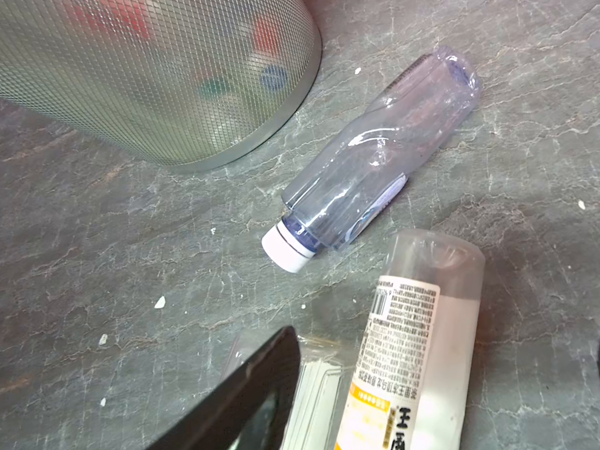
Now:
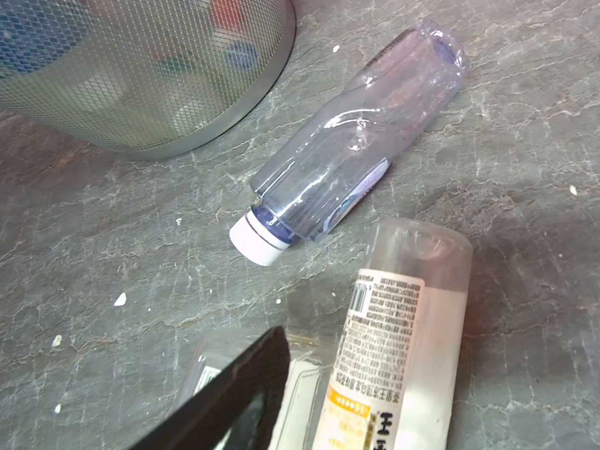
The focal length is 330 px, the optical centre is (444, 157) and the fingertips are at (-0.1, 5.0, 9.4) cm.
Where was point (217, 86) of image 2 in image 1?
[252, 105]
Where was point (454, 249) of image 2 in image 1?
[467, 259]
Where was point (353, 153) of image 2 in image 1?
[373, 169]
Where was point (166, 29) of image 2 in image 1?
[211, 56]
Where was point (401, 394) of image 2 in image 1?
[418, 391]
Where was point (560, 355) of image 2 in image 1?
[569, 363]
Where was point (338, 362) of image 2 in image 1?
[360, 362]
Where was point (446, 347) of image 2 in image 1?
[460, 351]
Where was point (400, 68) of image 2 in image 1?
[418, 90]
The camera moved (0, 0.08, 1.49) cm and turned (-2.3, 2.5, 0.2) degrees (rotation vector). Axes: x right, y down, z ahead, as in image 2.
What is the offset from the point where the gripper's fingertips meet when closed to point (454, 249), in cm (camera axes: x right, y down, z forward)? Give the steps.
In image 1: (467, 259)
Lens distortion: small
Corrected for the turn = (467, 259) rotated by (2.3, -2.5, -0.2) degrees = (453, 244)
Shift in y = 244 - 249 = -5 px, too small to triangulate
Estimated depth ≈ 16.4 cm
Right of the camera ≈ 0.5 cm
Down from the camera ≈ 4.3 cm
From the fingertips = (right, down, depth) - fingertips = (0.5, 4.3, 16.4) - (-0.1, 5.0, 9.4) = (0.6, -0.7, 7.0) cm
Would the fingertips close on that exact spot? no
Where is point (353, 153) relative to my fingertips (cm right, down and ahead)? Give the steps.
In image 1: (373, 169)
Lens distortion: small
Corrected for the turn = (373, 169) rotated by (2.3, -2.5, -0.2) degrees = (358, 156)
Shift in x = 358 - 353 = 5 px, too small to triangulate
Estimated depth ≈ 20.0 cm
Right of the camera = (x - centre x) * depth / focal length = (353 - 444) * 20.0 / 330 = -5.5 cm
Down from the camera = (y - centre y) * depth / focal length = (153 - 157) * 20.0 / 330 = -0.2 cm
From the fingertips = (right, down, depth) - fingertips = (-5.5, -0.2, 20.0) - (-0.1, 5.0, 9.4) = (-5.4, -5.2, 10.6) cm
Would the fingertips close on that exact spot? no
